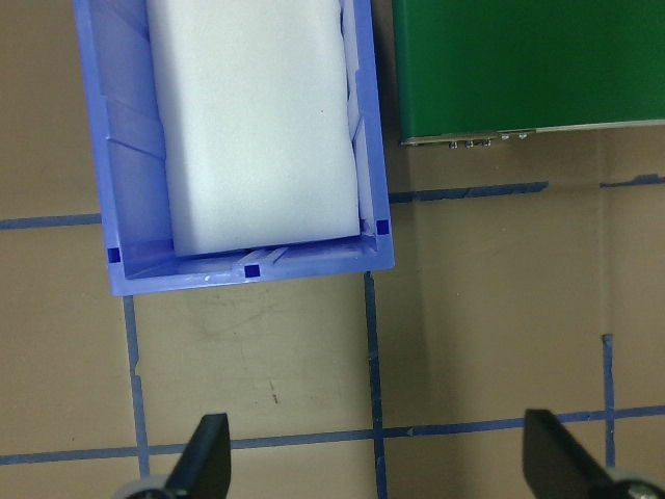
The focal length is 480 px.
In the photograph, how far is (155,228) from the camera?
0.399 m

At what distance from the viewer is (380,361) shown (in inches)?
19.03

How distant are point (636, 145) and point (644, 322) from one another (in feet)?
0.581

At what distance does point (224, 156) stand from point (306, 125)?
0.256 ft

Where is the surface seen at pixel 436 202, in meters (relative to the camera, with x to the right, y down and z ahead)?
(0.098, -0.047, 0.472)

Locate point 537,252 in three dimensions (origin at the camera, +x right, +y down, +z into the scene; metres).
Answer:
(0.199, 0.002, 0.476)

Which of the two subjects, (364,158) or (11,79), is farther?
(11,79)

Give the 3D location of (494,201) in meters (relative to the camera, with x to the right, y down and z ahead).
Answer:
(0.155, -0.048, 0.472)

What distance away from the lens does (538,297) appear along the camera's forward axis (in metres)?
0.480

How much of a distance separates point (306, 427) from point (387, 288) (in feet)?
0.538

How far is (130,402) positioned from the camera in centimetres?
48.5

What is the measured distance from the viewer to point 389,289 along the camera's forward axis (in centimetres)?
47.8

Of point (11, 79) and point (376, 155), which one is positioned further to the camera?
point (11, 79)

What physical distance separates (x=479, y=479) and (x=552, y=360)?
14.4cm

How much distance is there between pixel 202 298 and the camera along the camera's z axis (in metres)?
0.478

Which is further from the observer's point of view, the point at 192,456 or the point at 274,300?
the point at 274,300

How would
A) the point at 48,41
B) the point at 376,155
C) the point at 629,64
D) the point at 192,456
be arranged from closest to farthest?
1. the point at 192,456
2. the point at 376,155
3. the point at 629,64
4. the point at 48,41

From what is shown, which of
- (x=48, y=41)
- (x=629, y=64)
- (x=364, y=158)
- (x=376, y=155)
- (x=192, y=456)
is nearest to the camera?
(x=192, y=456)

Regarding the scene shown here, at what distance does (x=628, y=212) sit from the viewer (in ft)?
1.554

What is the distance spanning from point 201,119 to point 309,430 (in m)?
0.320

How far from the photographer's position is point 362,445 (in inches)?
19.27

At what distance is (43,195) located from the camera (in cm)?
46.9

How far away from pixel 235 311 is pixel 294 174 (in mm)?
151
